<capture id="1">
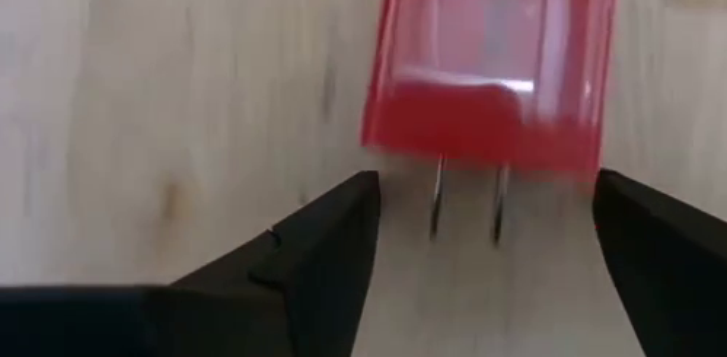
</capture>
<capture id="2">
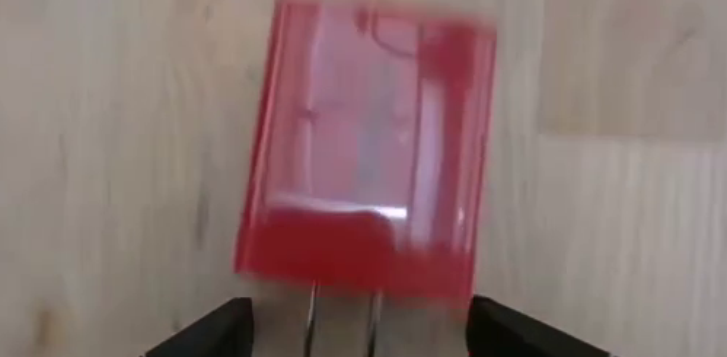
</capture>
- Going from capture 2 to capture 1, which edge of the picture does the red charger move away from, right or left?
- Left.
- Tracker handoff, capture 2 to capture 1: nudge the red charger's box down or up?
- Up.
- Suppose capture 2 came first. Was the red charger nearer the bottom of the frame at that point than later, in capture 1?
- Yes.
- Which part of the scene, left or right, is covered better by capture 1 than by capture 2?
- Left.
